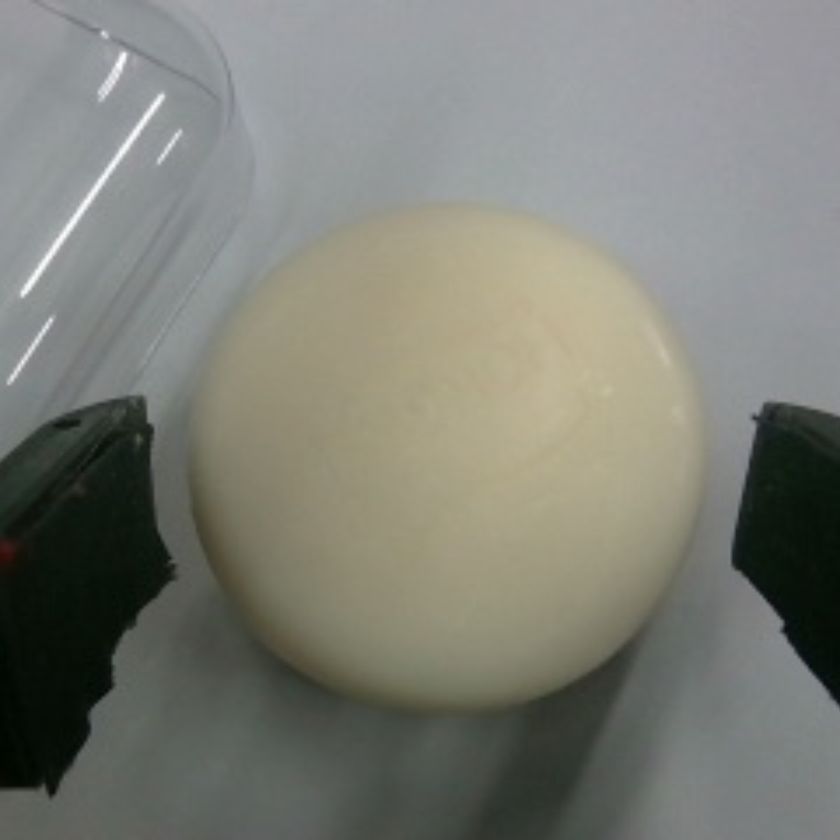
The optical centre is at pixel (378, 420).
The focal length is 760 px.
Roughly where is the white soap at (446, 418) relative to the camera, in centimeters? Use x right, y down, z forward for the axes and give x, y, z.
Answer: [0.8, 0.0, 9.0]
